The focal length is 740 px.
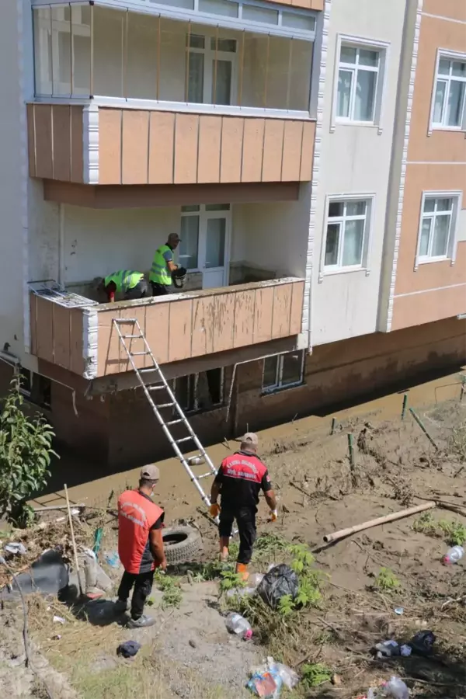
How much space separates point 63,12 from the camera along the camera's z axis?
403 inches

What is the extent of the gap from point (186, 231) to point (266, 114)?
263cm

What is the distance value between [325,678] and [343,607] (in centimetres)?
134

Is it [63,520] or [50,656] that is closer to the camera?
[50,656]

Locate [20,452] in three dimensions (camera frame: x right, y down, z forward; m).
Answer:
(-2.61, 1.26, 9.09)

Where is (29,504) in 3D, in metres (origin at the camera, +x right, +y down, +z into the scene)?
(-2.88, 2.19, 10.45)

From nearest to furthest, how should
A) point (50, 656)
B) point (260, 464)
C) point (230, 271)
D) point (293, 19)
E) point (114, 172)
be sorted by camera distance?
1. point (50, 656)
2. point (260, 464)
3. point (114, 172)
4. point (293, 19)
5. point (230, 271)

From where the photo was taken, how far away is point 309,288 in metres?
13.3

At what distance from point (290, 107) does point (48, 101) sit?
14.7 feet

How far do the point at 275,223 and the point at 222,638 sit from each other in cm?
824

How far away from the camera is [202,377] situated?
1384 cm

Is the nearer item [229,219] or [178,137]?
[178,137]

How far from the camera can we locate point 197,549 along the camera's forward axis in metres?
9.27

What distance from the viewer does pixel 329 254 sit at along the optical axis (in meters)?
13.8

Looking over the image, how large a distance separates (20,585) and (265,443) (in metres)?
7.10

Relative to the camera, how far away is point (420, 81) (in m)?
14.1

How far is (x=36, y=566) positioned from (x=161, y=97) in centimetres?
791

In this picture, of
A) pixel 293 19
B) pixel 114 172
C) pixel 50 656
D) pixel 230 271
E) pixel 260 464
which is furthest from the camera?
pixel 230 271

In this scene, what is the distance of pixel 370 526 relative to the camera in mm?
9703

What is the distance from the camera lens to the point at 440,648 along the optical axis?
7.02 metres

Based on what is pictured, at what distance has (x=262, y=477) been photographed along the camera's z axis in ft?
26.1

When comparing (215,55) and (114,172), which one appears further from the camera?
(215,55)

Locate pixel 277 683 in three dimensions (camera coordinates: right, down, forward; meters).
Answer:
(0.39, 2.89, 6.41)
